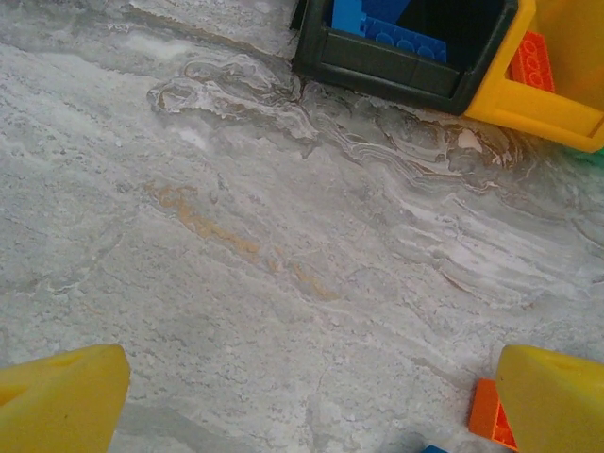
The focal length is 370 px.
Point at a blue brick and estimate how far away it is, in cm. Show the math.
Position in the image: (382, 32)
Opposite edges: (365, 26), (446, 53)
Apparent size = sqrt((446 - 365)**2 + (53 - 26)**2) = 85 px
Actual size ~ 6.1 cm
Distance = focal length * actual size / apparent size = 370 * 6.1 / 85 = 26.6 cm
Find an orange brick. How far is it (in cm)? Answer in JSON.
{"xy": [531, 70], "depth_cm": 29.9}
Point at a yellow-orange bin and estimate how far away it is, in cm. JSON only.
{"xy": [567, 117], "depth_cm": 25.9}
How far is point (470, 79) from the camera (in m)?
0.233
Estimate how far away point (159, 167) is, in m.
0.207
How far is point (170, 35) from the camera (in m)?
0.231
